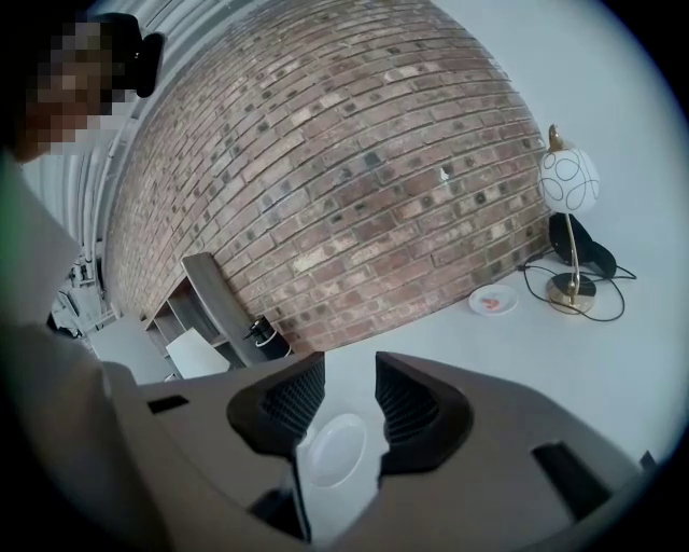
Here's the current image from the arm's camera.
viewer distance to the small pink saucer @ <493, 300> - 40 cm
front-most of pixel <233, 218>, pixel <466, 184> - pixel <466, 184>
camera depth of pixel <449, 238> - 44 cm
pixel <205, 257> depth value - 51 cm
range pixel <205, 257> to pixel <230, 177> - 31 cm
pixel <446, 263> distance to camera - 46 cm
depth of pixel <230, 177> - 45 cm
